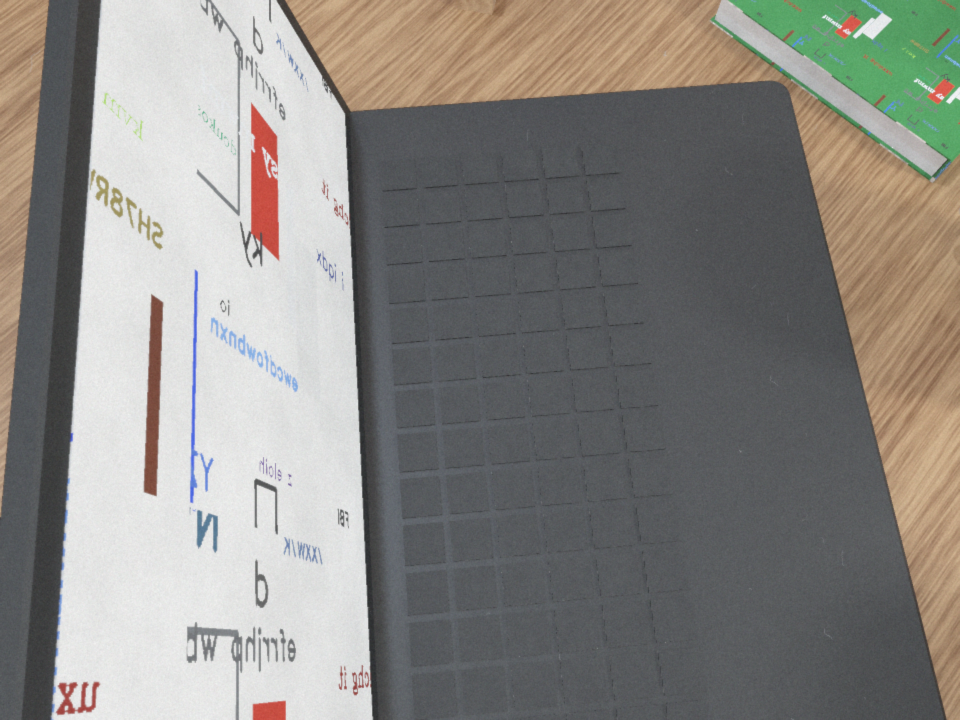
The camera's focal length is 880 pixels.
Q1. Would you say the laptop located at 431,402 is behind pixel 90,170, depth-wise, from the camera's view? Return JSON.
A1. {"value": true}

Q2. How far back from the lens is pixel 922,107 (mm)? Return JSON.
A2. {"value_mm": 418}

Q3. distance camera pixel 564,173
Answer in mm. Return JSON.
A3. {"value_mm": 412}

Q4. By what amount is pixel 20,159 deeper than pixel 162,276 (mm)? Return JSON.
A4. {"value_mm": 205}

Q5. Depth reading at pixel 435,85 (mm)? Return JSON.
A5. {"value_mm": 444}

Q6. How far away does pixel 449,169 sit from the point where this was shot (mm)? Return JSON.
A6. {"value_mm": 412}

Q7. distance the laptop located at 431,402 and pixel 162,276
Answer in mm. Return JSON.
A7. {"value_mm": 166}

Q8. Quick check: how far is pixel 449,169 from pixel 922,107 (mm)? Return JSON.
A8. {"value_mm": 226}

